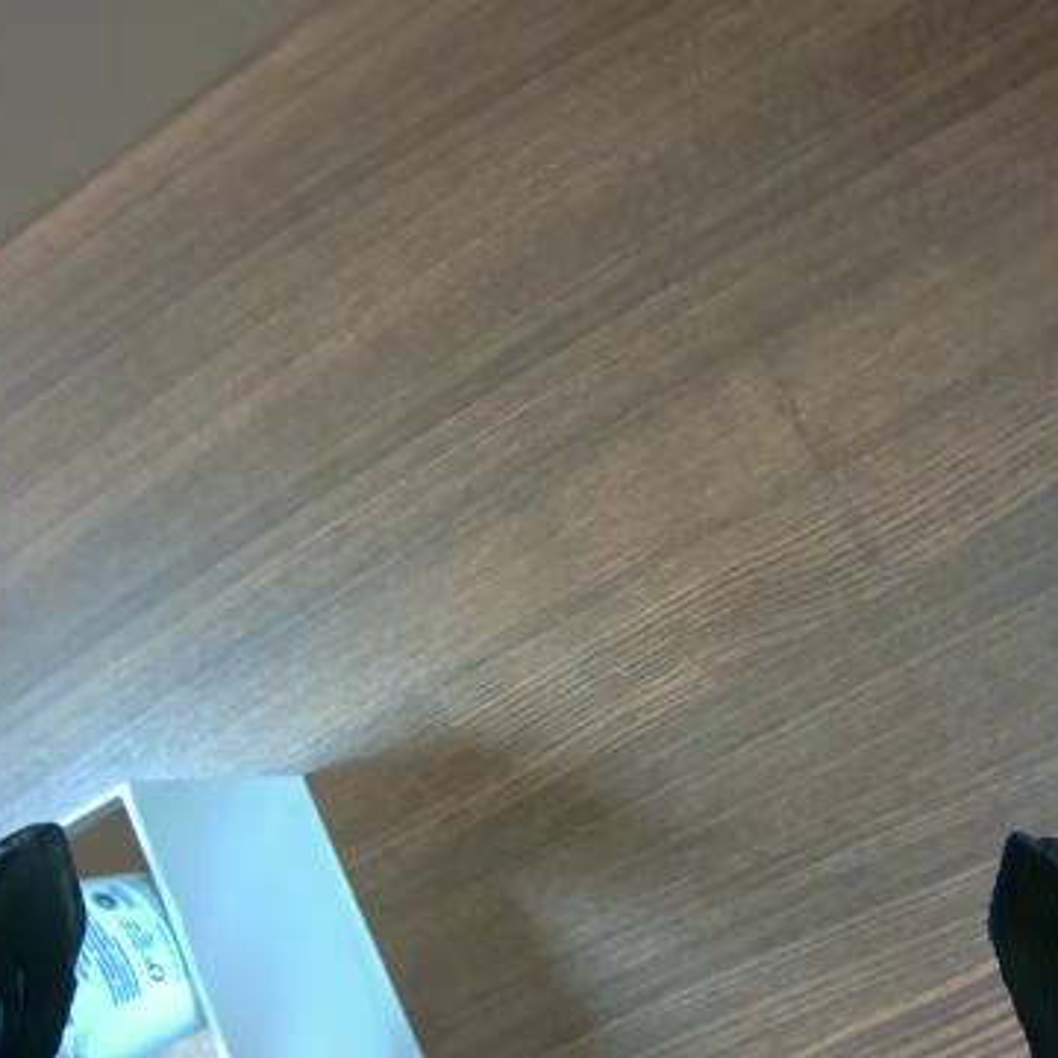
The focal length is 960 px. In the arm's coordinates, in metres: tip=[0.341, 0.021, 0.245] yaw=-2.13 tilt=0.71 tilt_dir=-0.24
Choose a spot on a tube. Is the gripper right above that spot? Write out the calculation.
Tube: pixel (136, 1015)
Going straight down, the gripper lands at: (755, 796)
Error right in the image ≈ -0.158 m
Error up in the image ≈ -0.058 m
Image right, in the arm's axes = (cos(yaw), sin(yaw)) = (cos(-2.13), sin(-2.13)) = (-0.531, -0.848)
Image up, in the arm's axes = (-sin(yaw), cos(yaw)) = (0.848, -0.531)
Move = error right × image right + error up × image up = -0.158 × (-0.531, -0.848) + (-0.058) × (0.848, -0.531) = (0.035, 0.165) m
New position = tip + move = (0.341, 0.021) + (0.035, 0.165) = (0.376, 0.186) m
Length of the move = √(0.035² + 0.165²) = 0.169 m
Lined up (within 0.02 m)? 0.169 ≥ 0.02, so no
